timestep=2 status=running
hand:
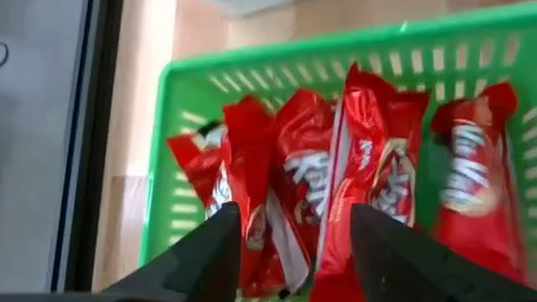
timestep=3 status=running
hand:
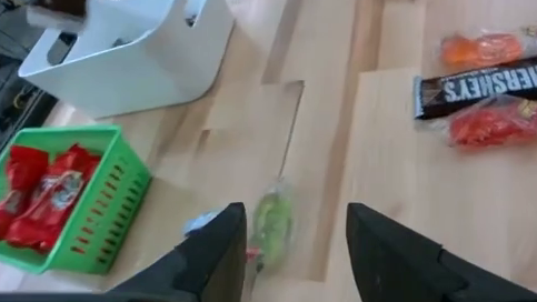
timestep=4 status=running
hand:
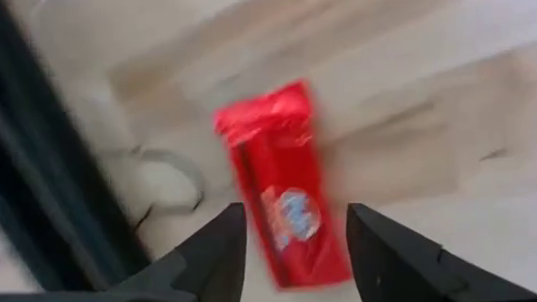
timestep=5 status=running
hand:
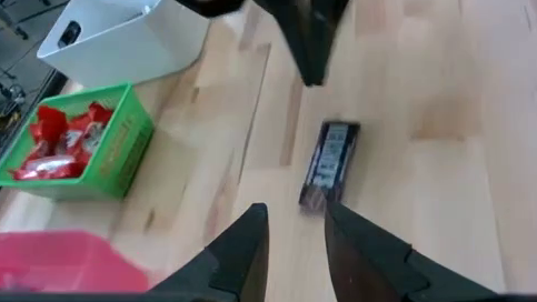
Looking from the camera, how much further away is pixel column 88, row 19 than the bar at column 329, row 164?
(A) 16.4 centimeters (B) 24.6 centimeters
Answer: B
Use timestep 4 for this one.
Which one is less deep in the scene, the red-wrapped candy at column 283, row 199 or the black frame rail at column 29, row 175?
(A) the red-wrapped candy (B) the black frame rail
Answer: A
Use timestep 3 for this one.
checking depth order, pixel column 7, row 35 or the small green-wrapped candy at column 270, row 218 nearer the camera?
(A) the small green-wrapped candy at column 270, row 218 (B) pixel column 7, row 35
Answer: A
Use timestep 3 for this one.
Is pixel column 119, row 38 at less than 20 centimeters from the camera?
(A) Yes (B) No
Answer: B
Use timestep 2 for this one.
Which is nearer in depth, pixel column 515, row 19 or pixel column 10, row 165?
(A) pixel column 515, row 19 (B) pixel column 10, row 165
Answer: A
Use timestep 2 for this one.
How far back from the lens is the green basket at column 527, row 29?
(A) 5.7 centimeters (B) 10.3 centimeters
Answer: B
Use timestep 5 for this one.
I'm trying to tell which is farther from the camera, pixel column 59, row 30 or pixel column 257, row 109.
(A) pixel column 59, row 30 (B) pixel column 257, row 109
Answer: A
